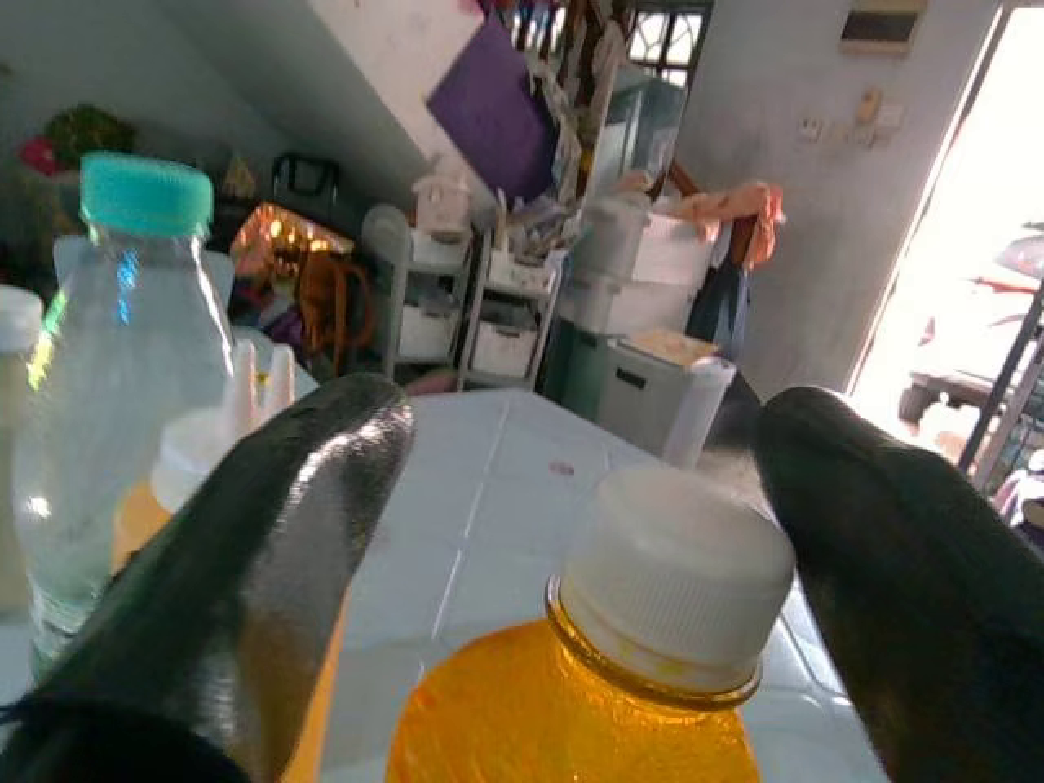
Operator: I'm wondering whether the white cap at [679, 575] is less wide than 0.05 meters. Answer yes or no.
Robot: Yes
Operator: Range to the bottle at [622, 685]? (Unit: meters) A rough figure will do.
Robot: Roughly 0.08 meters from the viewpoint.
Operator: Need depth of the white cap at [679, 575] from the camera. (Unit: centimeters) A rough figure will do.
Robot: 8 centimeters from the camera.
